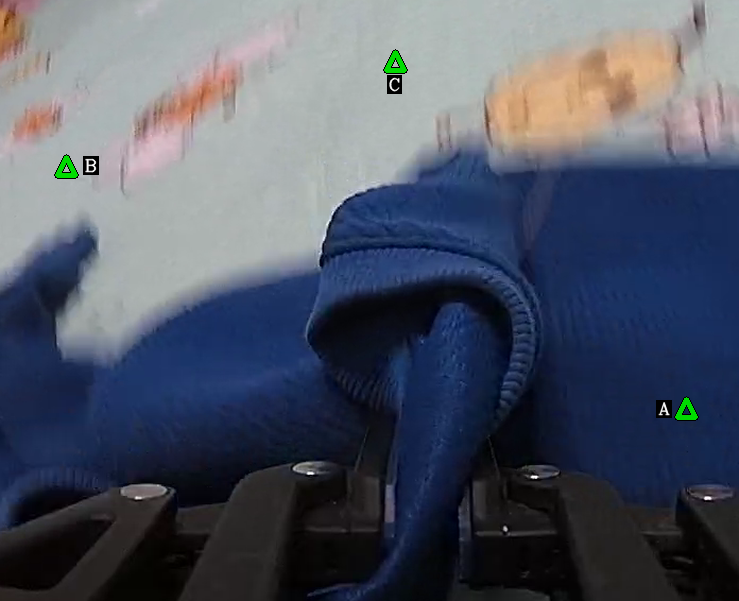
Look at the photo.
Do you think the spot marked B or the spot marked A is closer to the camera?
The spot marked A.
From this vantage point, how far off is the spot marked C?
Approximately 44.8cm.
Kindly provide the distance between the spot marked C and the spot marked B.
Approximately 33.1cm.
